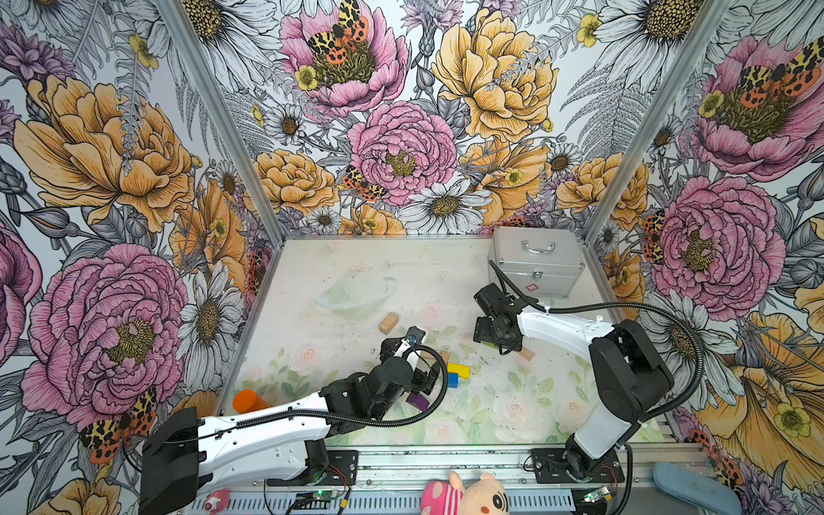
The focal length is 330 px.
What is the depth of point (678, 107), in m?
0.850
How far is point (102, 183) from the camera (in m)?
0.577
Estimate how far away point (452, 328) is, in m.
0.992
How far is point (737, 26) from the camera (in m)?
0.693
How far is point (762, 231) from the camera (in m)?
0.647
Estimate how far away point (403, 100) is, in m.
0.898
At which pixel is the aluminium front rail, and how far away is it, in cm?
(389, 479), 74.4 cm
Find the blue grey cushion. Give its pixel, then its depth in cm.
(686, 483), 71.0 cm
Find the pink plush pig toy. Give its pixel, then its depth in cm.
(484, 495), 65.0 cm
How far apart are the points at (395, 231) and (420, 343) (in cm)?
68.0
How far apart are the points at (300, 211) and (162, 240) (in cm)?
51.2
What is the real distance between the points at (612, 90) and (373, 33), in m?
0.642
